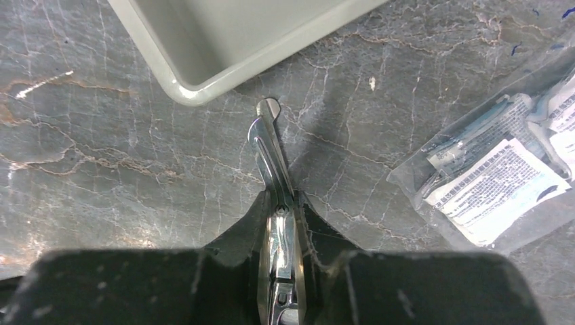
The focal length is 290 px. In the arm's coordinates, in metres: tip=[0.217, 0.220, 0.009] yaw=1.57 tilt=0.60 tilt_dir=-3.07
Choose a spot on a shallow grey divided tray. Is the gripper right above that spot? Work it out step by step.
Shallow grey divided tray: pixel (208, 42)
Where the gripper would land: (282, 196)
Gap right in the image ≈ -0.032 m
Gap up in the image ≈ 0.074 m
Image right, in the arm's axes = (cos(yaw), sin(yaw)) = (cos(1.57), sin(1.57)) = (0.001, 1.000)
Image up, in the arm's axes = (-sin(yaw), cos(yaw)) = (-1.000, 0.001)
Move = gap right * image right + gap up * image up = -0.032 * (0.001, 1.000) + 0.074 * (-1.000, 0.001) = (-0.074, -0.032) m
Goal = tip + move = (0.217, 0.220) + (-0.074, -0.032) = (0.143, 0.188) m
Distance to move = sqrt((-0.074)^2 + (-0.032)^2) = 0.081 m
Lined up (within 0.02 m)? 0.081 >= 0.02, so no
